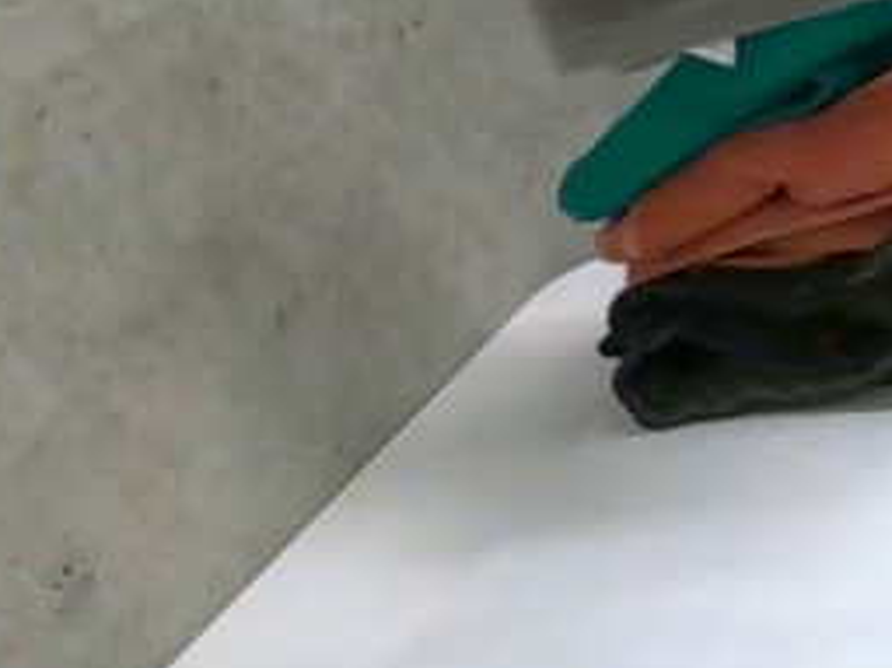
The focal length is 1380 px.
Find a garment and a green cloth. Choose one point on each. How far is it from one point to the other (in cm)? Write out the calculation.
Garment: at (704, 344), depth ~ 63.8 cm
Green cloth: at (792, 68), depth ~ 61.0 cm
Offset across the image ~ 13.0 cm
Depth offset = 63.8 - 61.0 = 2.8 cm
Distance = sqrt(offset across the image**2 + depth offset**2) = sqrt(13.0**2 + 2.8**2) = 13.3 cm
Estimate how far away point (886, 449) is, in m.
0.56
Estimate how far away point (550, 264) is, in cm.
101.3
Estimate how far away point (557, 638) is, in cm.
55.5
